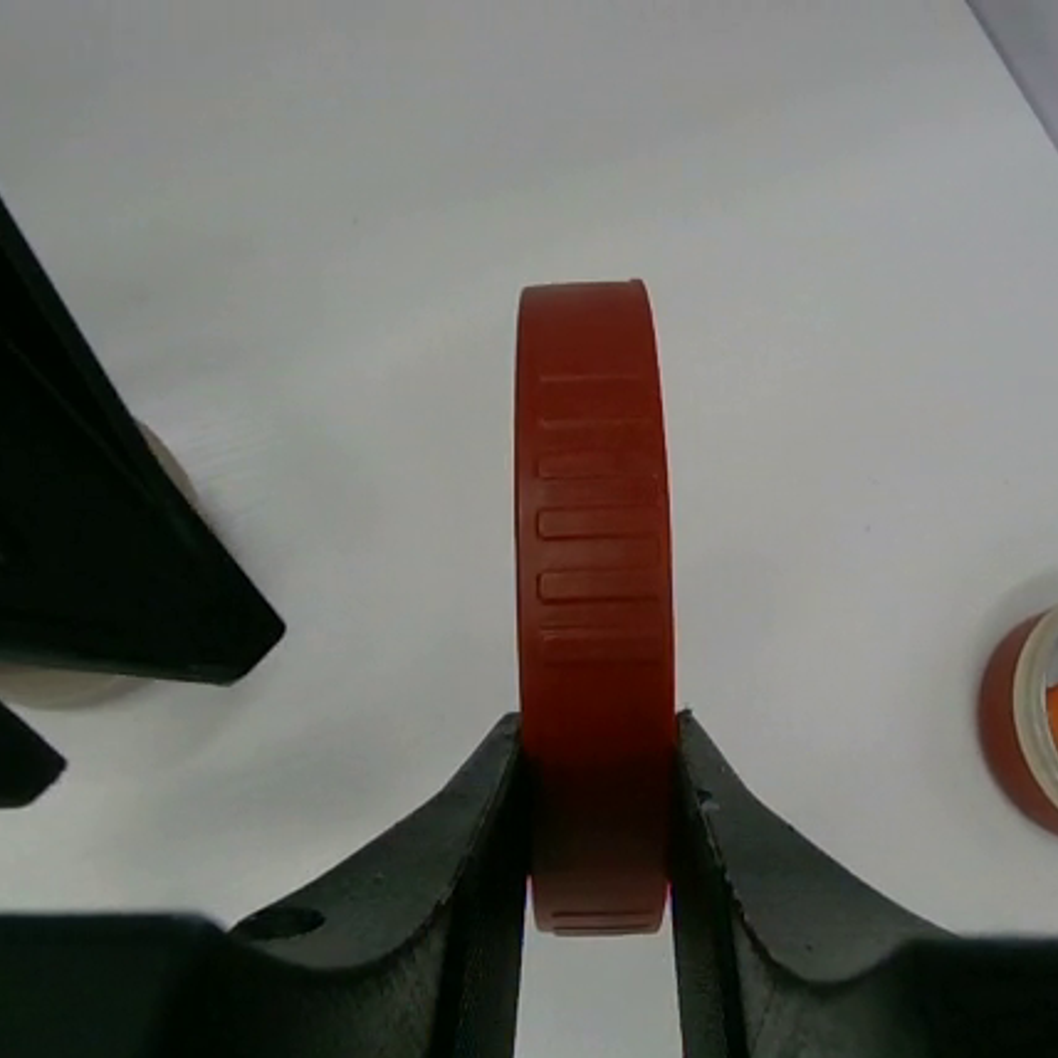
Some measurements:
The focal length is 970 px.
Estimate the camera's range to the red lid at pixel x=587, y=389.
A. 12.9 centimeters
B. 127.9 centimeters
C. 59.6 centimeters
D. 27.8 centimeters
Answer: A.
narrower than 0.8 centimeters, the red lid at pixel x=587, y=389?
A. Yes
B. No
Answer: B.
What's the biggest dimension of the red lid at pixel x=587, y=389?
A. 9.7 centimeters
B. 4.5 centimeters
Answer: A.
